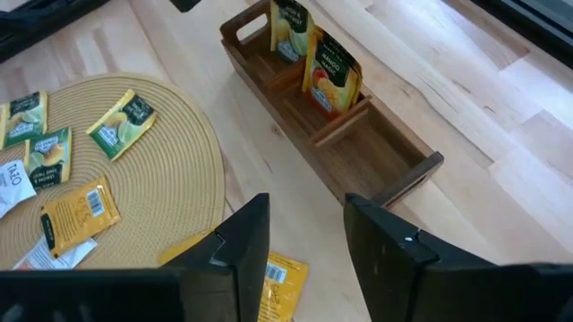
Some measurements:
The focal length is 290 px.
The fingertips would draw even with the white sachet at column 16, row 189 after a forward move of 21.0 cm.
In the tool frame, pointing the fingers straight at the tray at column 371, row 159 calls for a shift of 7.2 cm right and 4.2 cm down.
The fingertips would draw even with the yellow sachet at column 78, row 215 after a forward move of 17.5 cm.
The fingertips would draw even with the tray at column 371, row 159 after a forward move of 17.0 cm.
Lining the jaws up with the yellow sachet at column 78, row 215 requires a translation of 23.3 cm left and 10.8 cm down.
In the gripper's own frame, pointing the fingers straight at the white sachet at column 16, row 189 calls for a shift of 32.6 cm left and 9.4 cm down.
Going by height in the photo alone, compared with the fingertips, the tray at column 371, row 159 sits higher.
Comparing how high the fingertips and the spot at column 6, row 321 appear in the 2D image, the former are higher.
